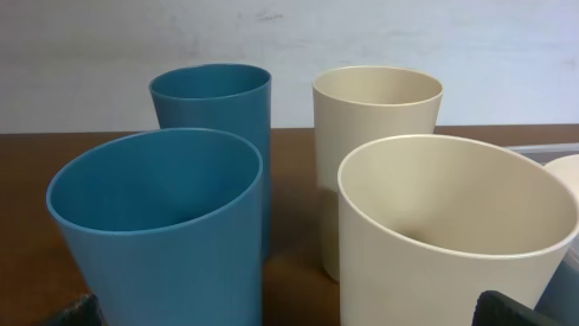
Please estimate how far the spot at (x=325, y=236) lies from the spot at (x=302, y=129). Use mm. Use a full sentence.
The actual distance between the spot at (x=325, y=236) and the spot at (x=302, y=129) is close to 322mm.

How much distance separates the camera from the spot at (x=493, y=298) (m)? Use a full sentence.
Along the camera's viewing axis, the spot at (x=493, y=298) is 0.086m out.

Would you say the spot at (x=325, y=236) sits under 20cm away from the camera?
No

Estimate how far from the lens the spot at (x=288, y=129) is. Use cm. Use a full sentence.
The depth of the spot at (x=288, y=129) is 62.7cm.

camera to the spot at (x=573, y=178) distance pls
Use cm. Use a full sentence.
The camera sees the spot at (x=573, y=178) at a depth of 31.6cm.

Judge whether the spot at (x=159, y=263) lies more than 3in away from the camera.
Yes

